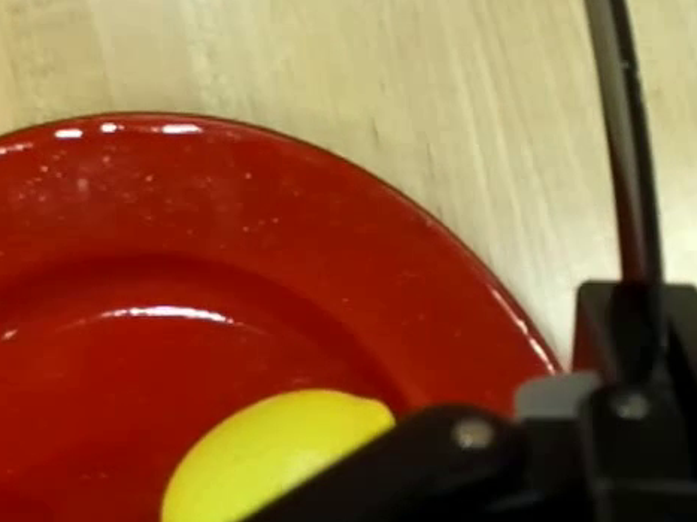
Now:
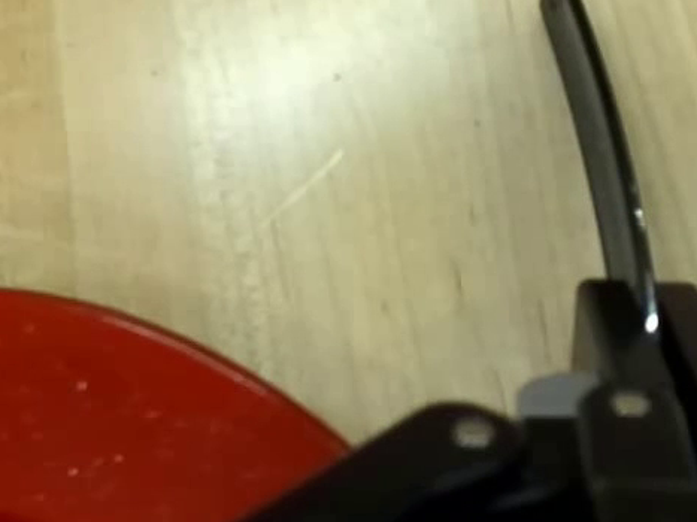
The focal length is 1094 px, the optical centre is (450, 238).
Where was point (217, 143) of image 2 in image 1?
[206, 41]
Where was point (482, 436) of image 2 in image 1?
on the gripper
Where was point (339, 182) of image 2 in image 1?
[292, 66]
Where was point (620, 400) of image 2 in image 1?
on the gripper
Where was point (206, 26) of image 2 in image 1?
out of view
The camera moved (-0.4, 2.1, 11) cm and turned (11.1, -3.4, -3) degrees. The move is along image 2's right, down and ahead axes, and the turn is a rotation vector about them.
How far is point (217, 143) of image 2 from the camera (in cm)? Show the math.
Same point in image 1: (206, 41)
Lens distortion: small
With the camera's turn undone = (206, 41) rotated by (-11.1, 3.4, 3) degrees = (282, 246)
Parallax in y = 246 - 143 = 103 px
Pixels from centre = 246 - 238 = 8 px
Depth = (focal length · move down - pixels from centre · move ahead) / parallax = (1094 · 2.1 - 8 · 11) / 103 = (2297.4 - 88) / 103 = 2209.4 / 103 = 21.5 cm
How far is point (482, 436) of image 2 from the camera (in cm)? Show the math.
Same point in image 1: it moves with the camera, so can't triangulate
Depth ≈ 11.8 cm
